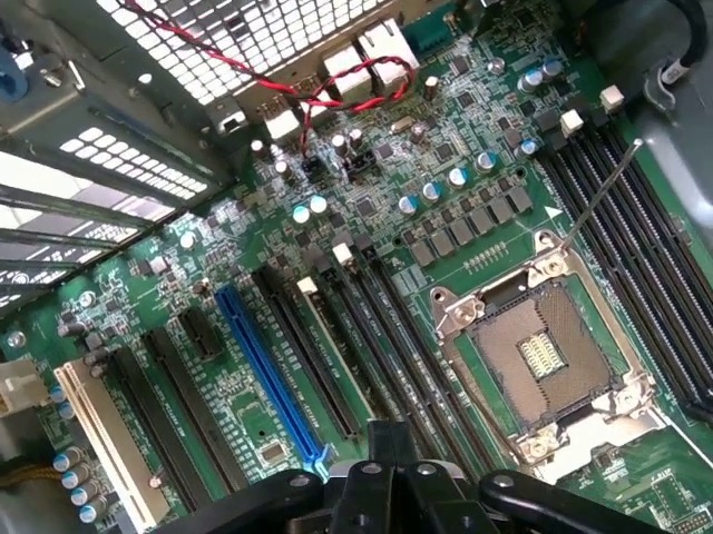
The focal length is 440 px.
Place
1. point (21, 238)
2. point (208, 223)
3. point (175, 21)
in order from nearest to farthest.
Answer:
point (175, 21)
point (21, 238)
point (208, 223)

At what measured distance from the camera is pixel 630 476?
0.667 feet

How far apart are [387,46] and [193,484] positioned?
0.714 feet

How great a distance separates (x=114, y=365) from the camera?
0.672ft

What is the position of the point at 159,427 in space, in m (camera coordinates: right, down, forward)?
(-0.094, 0.075, 0.210)

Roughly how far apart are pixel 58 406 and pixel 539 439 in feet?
0.768

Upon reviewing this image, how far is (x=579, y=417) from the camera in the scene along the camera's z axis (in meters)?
0.202

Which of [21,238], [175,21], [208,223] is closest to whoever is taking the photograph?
[175,21]

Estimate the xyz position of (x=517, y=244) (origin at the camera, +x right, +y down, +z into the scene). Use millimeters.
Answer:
(76, -13, 207)

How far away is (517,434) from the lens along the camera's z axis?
20.5cm

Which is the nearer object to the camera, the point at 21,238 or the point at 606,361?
the point at 21,238

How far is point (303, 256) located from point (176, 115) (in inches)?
3.20

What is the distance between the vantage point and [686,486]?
0.663 feet

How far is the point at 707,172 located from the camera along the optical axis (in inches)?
7.40

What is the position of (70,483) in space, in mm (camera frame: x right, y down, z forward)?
(-136, 101, 207)

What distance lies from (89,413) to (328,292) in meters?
0.123

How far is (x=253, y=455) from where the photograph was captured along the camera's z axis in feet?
0.696

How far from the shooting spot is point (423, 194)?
202mm

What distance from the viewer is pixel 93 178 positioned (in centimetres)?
14.3

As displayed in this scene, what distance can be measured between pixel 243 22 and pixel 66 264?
137 millimetres

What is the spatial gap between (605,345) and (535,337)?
3.3 centimetres

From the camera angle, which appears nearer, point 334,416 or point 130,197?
point 130,197

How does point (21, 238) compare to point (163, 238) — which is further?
point (163, 238)
